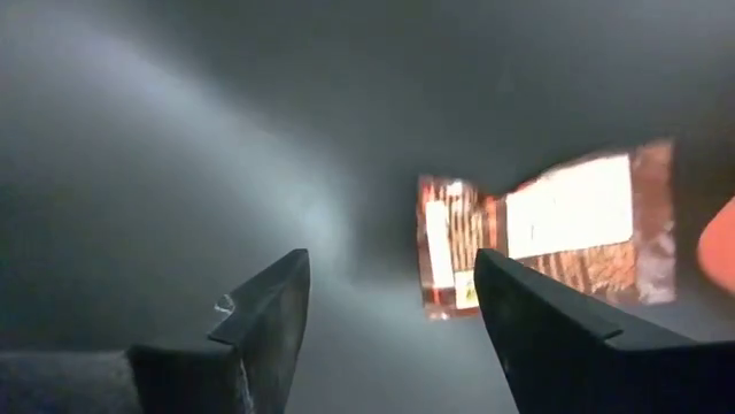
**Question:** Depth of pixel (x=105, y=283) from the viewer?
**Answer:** Pixel (x=105, y=283) sits about 0.252 metres away.

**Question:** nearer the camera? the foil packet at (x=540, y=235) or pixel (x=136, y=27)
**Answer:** That would be the foil packet at (x=540, y=235).

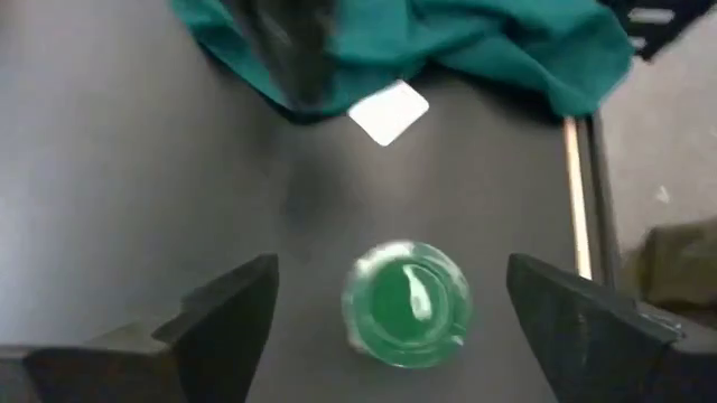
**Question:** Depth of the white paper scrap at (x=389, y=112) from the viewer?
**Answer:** The white paper scrap at (x=389, y=112) sits about 0.277 metres away.

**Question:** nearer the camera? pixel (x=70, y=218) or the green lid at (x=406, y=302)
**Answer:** That would be the green lid at (x=406, y=302).

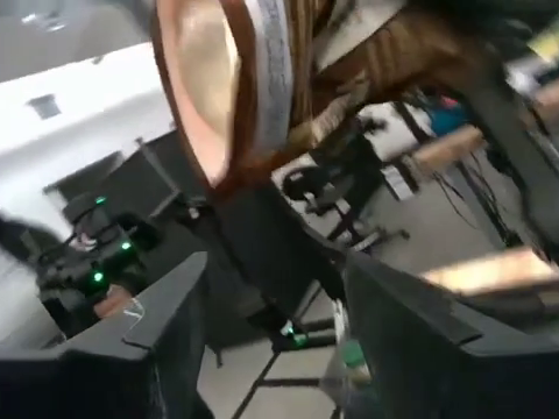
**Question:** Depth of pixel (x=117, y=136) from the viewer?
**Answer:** Pixel (x=117, y=136) sits about 4.131 metres away.

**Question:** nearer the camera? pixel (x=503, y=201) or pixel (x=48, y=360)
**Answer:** That would be pixel (x=48, y=360).

